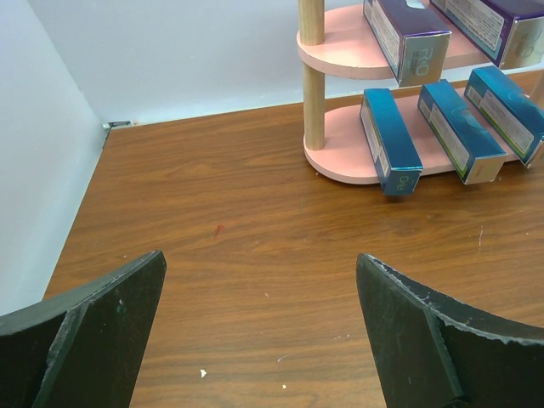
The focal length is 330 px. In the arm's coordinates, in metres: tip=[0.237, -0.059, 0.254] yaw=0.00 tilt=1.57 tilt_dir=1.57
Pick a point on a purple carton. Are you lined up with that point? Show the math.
Purple carton: at (505, 29)
Where the gripper would land if lowered vertically: (297, 393)
Gap right in the image ≈ 0.217 m
Gap up in the image ≈ 0.235 m
Image right, in the arm's axes = (cos(yaw), sin(yaw)) = (cos(0.00), sin(0.00)) = (1.000, 0.000)
Image up, in the arm's axes = (-sin(yaw), cos(yaw)) = (0.000, 1.000)
Move = gap right × image right + gap up × image up = 0.217 × (1.000, 0.000) + 0.235 × (0.000, 1.000) = (0.217, 0.235) m
Target = tip + move = (0.237, -0.059) + (0.217, 0.235) = (0.454, 0.176) m
Length of the move = √(0.217² + 0.235²) = 0.320 m
Lined up (within 0.02 m)? 0.320 ≥ 0.02, so no
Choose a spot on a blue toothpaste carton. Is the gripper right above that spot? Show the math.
Blue toothpaste carton: at (395, 157)
Where the gripper would land if lowered vertically: (297, 393)
Gap right in the image ≈ 0.144 m
Gap up in the image ≈ 0.246 m
Image right, in the arm's axes = (cos(yaw), sin(yaw)) = (cos(0.00), sin(0.00)) = (1.000, 0.000)
Image up, in the arm's axes = (-sin(yaw), cos(yaw)) = (0.000, 1.000)
Move = gap right × image right + gap up × image up = 0.144 × (1.000, 0.000) + 0.246 × (0.000, 1.000) = (0.144, 0.246) m
Target = tip + move = (0.237, -0.059) + (0.144, 0.246) = (0.381, 0.187) m
Length of the move = √(0.144² + 0.246²) = 0.285 m
Lined up (within 0.02 m)? 0.285 ≥ 0.02, so no
